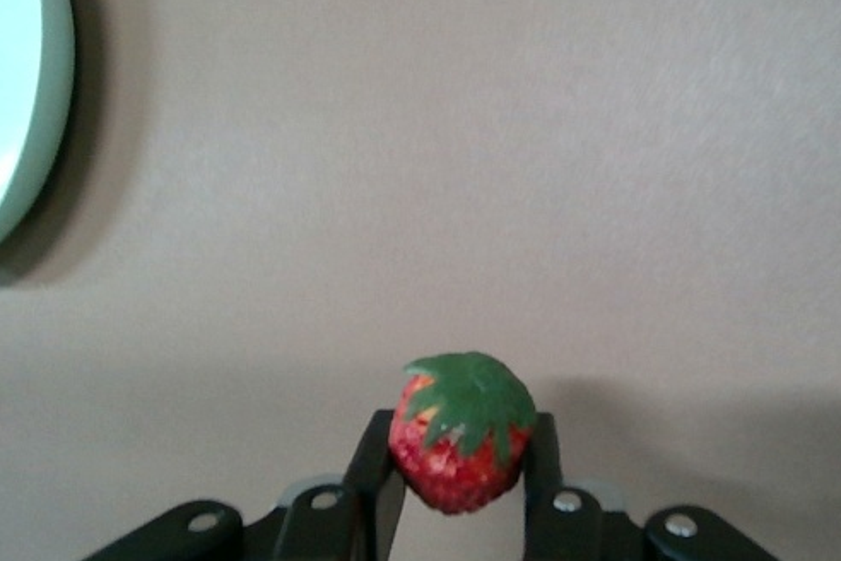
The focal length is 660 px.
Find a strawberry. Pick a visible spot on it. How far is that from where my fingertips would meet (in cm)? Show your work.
Where the fingertips would meet: pixel (466, 452), depth ≈ 16.4 cm
Strawberry: pixel (460, 435), depth ≈ 12.9 cm
Forward = object depth - fingertip depth = 12.9 - 16.4 = -3.5 cm
Right of the fingertips ≈ 0.1 cm
Down from the fingertips ≈ -1.6 cm
Distance = sqrt(forward^2 + right^2 + down^2) = sqrt((-3.5)^2 + 0.1^2 + (-1.6)^2) = 3.8 cm
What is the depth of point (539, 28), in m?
0.201
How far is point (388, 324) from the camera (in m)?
0.220
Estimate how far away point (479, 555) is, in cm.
20.1
